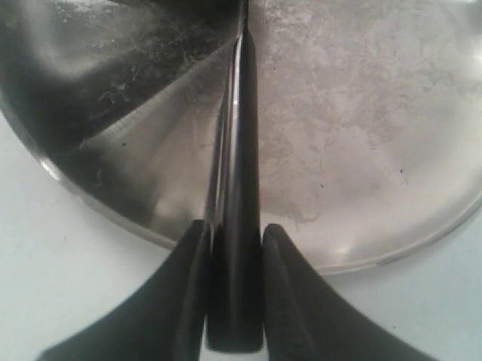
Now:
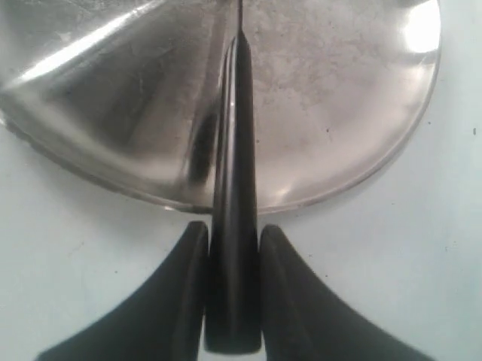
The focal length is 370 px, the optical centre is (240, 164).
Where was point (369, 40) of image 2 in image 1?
[441, 68]
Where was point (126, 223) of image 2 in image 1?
hidden
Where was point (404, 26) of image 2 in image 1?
[480, 51]
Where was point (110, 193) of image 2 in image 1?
[161, 250]
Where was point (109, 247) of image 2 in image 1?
hidden
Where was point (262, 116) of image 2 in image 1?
[324, 159]
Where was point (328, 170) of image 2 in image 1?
[406, 218]
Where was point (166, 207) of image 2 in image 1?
hidden
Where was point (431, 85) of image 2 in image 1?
out of view
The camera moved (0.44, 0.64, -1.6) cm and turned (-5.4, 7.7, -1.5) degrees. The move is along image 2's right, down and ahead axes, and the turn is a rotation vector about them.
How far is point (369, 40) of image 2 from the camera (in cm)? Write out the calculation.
Match in image 1: (441, 68)
Lens distortion: small
Without the rotation = (441, 68) rotated by (5.4, -7.7, 1.5) degrees = (388, 41)
Shift in x = 388 − 369 = 19 px
Pixels from centre = 388 − 240 = 148 px
Depth = (focal length × move right − pixels from centre × move ahead) ÷ shift = (370 × 0.44 − 148 × (-1.6)) ÷ 19 = (162.8 − (-236.8)) ÷ 19 = 399.6 ÷ 19 = 21.0 cm
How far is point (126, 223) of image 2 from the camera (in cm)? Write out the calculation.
Match in image 1: hidden, so can't triangulate
Depth ≈ 15.0 cm
